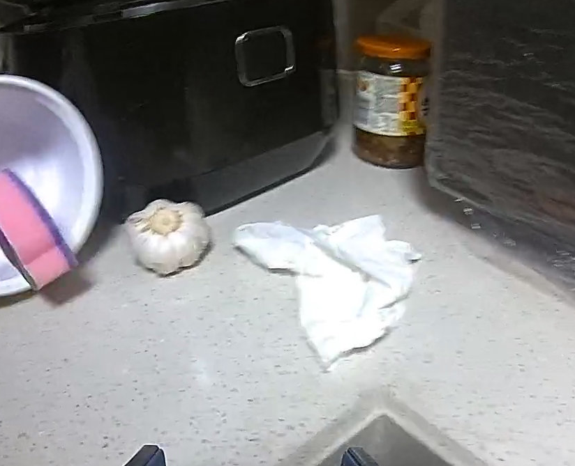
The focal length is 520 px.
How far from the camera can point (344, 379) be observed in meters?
0.259

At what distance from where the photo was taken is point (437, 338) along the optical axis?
283 millimetres

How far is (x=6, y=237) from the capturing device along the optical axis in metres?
0.296

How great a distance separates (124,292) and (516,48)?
0.290 m

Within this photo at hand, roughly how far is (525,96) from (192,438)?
0.872 ft

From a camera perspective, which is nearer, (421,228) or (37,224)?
(37,224)

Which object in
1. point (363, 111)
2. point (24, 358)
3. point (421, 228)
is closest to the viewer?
point (24, 358)

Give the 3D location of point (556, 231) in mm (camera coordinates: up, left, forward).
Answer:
(8, -167, 294)

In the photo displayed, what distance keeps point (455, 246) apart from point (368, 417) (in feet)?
0.563

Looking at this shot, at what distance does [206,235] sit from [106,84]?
12.7cm

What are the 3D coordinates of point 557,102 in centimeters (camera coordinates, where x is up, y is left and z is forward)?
(8.1, -15.4, 26.5)

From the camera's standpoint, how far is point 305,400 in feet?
0.810

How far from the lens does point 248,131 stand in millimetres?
380

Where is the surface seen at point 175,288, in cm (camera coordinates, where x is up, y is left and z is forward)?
(-3.5, 7.2, 33.0)

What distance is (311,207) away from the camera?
0.412 meters

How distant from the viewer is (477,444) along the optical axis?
0.718 ft

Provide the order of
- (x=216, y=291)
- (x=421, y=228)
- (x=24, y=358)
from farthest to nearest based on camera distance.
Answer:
(x=421, y=228) → (x=216, y=291) → (x=24, y=358)

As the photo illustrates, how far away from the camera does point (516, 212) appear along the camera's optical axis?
12.38 inches

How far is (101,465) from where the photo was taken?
21.4cm

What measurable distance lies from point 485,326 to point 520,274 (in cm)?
6.6

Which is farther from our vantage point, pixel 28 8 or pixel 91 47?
pixel 28 8

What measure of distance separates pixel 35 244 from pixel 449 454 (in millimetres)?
267
